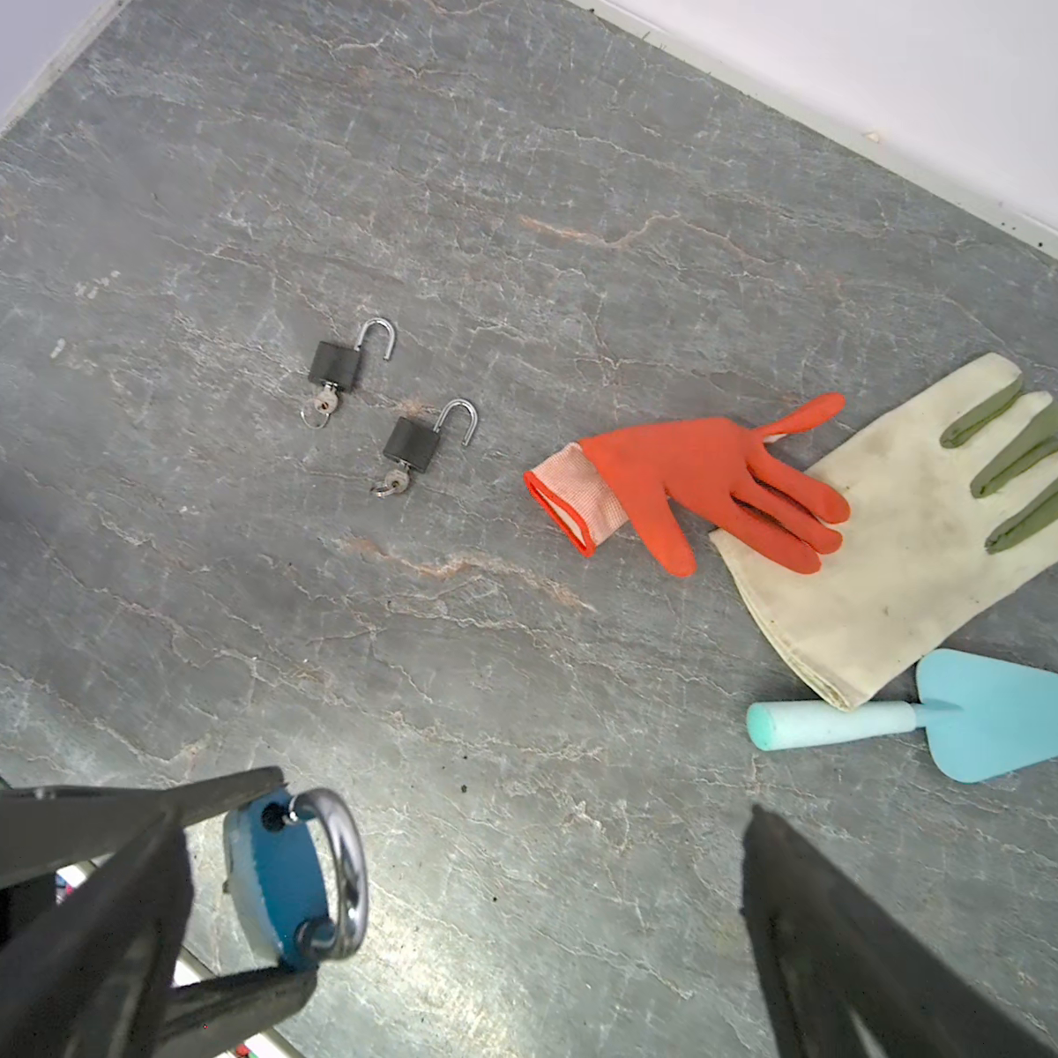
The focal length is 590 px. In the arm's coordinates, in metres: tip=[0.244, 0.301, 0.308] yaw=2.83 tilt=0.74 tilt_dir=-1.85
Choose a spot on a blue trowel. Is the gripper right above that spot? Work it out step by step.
Blue trowel: pixel (999, 720)
Going straight down, the gripper lands at: (473, 724)
Offset right in the picture ≈ 0.317 m
Offset up in the picture ≈ 0.001 m
Picture right, in the arm's axes = (cos(yaw), sin(yaw)) = (cos(2.83), sin(2.83)) = (-0.952, 0.307)
Picture up, in the arm's axes = (-sin(yaw), cos(yaw)) = (-0.307, -0.952)
Move = offset right × picture right + offset up × picture up = 0.317 × (-0.952, 0.307) + 0.001 × (-0.307, -0.952) = (-0.302, 0.096) m
Target = tip + move = (0.244, 0.301) + (-0.302, 0.096) = (-0.058, 0.397) m
Distance to move = √((-0.302)² + 0.096²) = 0.317 m
Lined up (within 0.02 m)? 0.317 ≥ 0.02, so no
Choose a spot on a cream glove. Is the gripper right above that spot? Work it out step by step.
Cream glove: pixel (911, 548)
Going straight down, the gripper lands at: (473, 724)
Offset right in the picture ≈ 0.285 m
Offset up in the picture ≈ 0.100 m
Picture right, in the arm's axes = (cos(yaw), sin(yaw)) = (cos(2.83), sin(2.83)) = (-0.952, 0.307)
Picture up, in the arm's axes = (-sin(yaw), cos(yaw)) = (-0.307, -0.952)
Move = offset right × picture right + offset up × picture up = 0.285 × (-0.952, 0.307) + 0.100 × (-0.307, -0.952) = (-0.302, -0.008) m
Target = tip + move = (0.244, 0.301) + (-0.302, -0.008) = (-0.058, 0.293) m
Distance to move = √((-0.302)² + (-0.008)²) = 0.302 m
Lined up (within 0.02 m)? 0.302 ≥ 0.02, so no
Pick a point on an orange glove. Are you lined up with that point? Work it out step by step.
Orange glove: pixel (699, 478)
Going straight down, the gripper lands at: (473, 724)
Offset right in the picture ≈ 0.148 m
Offset up in the picture ≈ 0.142 m
Picture right, in the arm's axes = (cos(yaw), sin(yaw)) = (cos(2.83), sin(2.83)) = (-0.952, 0.307)
Picture up, in the arm's axes = (-sin(yaw), cos(yaw)) = (-0.307, -0.952)
Move = offset right × picture right + offset up × picture up = 0.148 × (-0.952, 0.307) + 0.142 × (-0.307, -0.952) = (-0.184, -0.090) m
Target = tip + move = (0.244, 0.301) + (-0.184, -0.090) = (0.060, 0.211) m
Distance to move = √((-0.184)² + (-0.090)²) = 0.205 m
Lined up (within 0.02 m)? 0.205 ≥ 0.02, so no
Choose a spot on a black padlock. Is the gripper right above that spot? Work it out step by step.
Black padlock: pixel (338, 363)
Going straight down, the gripper lands at: (473, 724)
Offset right in the picture ≈ -0.095 m
Offset up in the picture ≈ 0.233 m
Picture right, in the arm's axes = (cos(yaw), sin(yaw)) = (cos(2.83), sin(2.83)) = (-0.952, 0.307)
Picture up, in the arm's axes = (-sin(yaw), cos(yaw)) = (-0.307, -0.952)
Move = offset right × picture right + offset up × picture up = -0.095 × (-0.952, 0.307) + 0.233 × (-0.307, -0.952) = (0.019, -0.251) m
Target = tip + move = (0.244, 0.301) + (0.019, -0.251) = (0.263, 0.050) m
Distance to move = √(0.019² + (-0.251)²) = 0.252 m
Lined up (within 0.02 m)? 0.252 ≥ 0.02, so no
